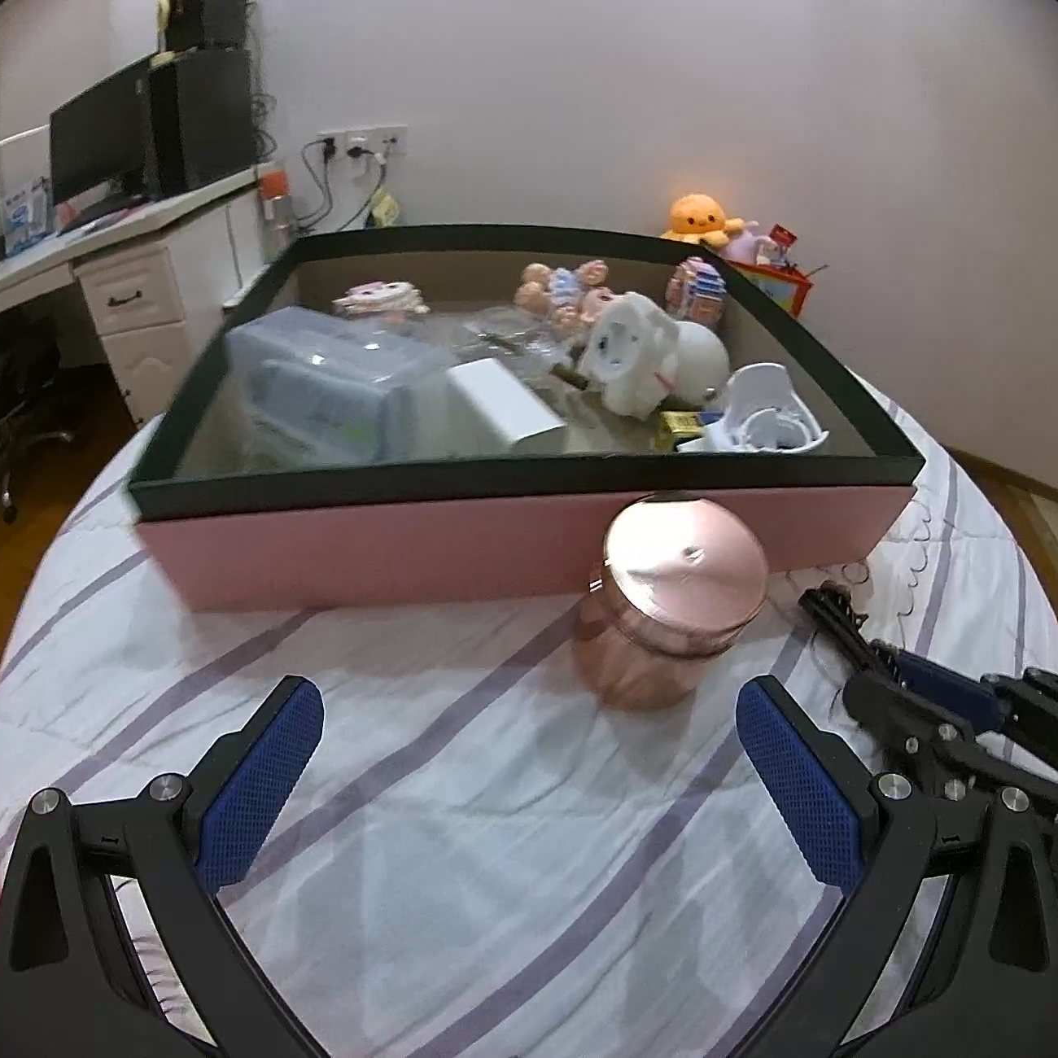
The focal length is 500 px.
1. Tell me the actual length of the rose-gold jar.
about 0.064 meters
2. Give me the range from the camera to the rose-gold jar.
about 0.117 meters
